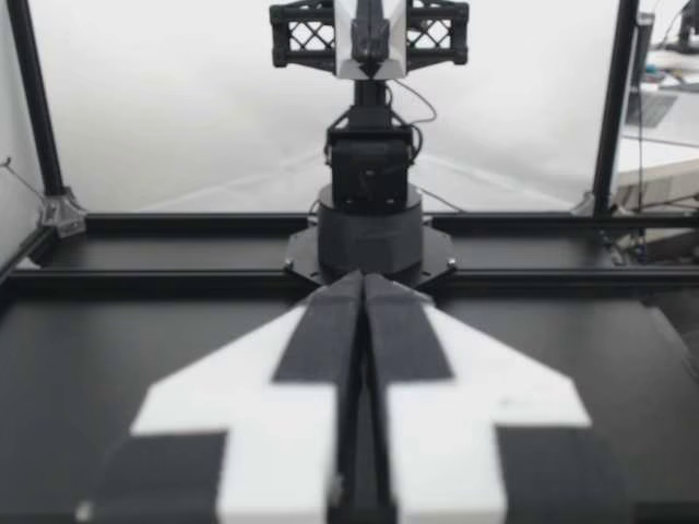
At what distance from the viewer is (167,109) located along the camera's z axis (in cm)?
96.2

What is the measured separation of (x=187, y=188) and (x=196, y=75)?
0.164 metres

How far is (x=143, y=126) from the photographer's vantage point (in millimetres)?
960

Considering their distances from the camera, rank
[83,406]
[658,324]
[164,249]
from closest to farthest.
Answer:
[83,406] → [658,324] → [164,249]

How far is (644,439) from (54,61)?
0.809 meters

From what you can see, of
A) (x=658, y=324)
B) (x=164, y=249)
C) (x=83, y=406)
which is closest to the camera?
(x=83, y=406)

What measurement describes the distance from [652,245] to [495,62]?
326 mm

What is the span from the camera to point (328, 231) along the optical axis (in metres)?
0.773

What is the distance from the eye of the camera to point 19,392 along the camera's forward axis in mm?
623

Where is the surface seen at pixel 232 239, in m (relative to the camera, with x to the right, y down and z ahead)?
(-0.180, -0.024, 0.905)

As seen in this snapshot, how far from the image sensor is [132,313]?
0.743m

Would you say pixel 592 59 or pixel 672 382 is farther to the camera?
pixel 592 59

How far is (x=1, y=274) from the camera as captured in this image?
2.587ft

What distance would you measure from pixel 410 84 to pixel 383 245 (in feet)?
1.093

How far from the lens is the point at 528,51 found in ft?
3.016

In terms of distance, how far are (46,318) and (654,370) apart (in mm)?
614

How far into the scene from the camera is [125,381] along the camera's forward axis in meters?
0.635

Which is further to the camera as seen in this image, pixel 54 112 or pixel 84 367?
pixel 54 112

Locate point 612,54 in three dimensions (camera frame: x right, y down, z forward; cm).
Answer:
(29.8, -25.4, 86.2)

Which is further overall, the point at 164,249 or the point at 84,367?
the point at 164,249

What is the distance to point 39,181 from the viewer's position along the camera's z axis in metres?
0.899

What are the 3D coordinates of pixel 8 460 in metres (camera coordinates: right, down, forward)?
(-0.285, 0.159, 0.547)

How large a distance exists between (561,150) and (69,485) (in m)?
0.733
